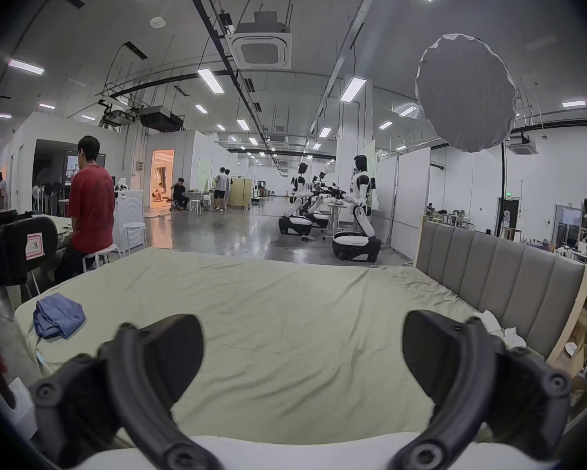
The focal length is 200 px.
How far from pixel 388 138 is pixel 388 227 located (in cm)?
622.2

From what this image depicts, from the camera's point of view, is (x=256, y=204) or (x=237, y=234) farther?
(x=256, y=204)

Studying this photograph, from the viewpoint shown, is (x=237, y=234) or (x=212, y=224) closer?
(x=237, y=234)

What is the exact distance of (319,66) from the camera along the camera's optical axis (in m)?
4.79

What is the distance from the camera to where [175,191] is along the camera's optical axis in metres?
6.26

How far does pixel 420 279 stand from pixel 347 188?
557.3 cm

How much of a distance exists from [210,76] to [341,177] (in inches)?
192.53

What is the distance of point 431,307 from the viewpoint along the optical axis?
0.72m

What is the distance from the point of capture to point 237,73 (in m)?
3.67

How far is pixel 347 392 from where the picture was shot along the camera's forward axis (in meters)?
0.36

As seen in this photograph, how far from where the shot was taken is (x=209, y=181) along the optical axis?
24.778 feet

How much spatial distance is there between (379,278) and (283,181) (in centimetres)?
730.9

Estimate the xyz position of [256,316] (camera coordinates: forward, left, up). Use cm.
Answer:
(66.8, 13.4, -29.3)

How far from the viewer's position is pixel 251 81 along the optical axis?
5910mm

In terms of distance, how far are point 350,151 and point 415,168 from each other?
12.353 ft

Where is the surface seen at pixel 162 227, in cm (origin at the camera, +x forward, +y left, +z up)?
(405.7, 313.5, 13.3)

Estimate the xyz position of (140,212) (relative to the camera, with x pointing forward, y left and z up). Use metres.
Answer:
(2.432, 2.360, 0.308)

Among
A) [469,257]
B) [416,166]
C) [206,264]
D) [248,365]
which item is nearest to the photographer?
[248,365]

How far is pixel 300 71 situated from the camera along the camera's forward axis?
17.350ft

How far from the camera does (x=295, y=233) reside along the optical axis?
14.437 feet

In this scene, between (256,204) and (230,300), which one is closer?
(230,300)

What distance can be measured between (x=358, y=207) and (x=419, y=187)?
1055 mm

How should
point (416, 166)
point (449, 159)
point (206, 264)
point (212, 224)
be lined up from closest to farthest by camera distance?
point (206, 264) < point (416, 166) < point (212, 224) < point (449, 159)
